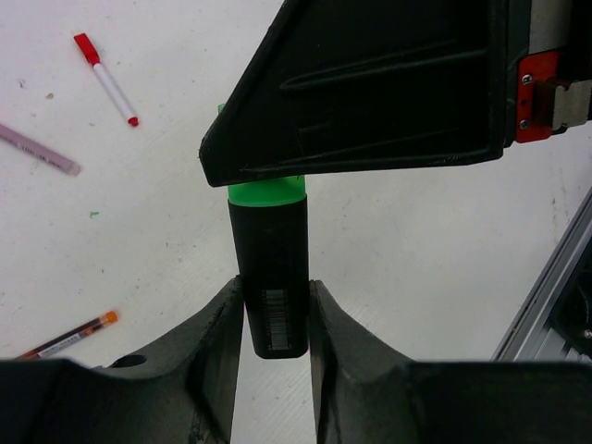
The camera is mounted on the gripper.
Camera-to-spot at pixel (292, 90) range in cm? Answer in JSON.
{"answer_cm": 9.3}
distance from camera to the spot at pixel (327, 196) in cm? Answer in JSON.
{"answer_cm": 37.3}
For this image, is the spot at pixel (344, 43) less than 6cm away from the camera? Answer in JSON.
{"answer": false}
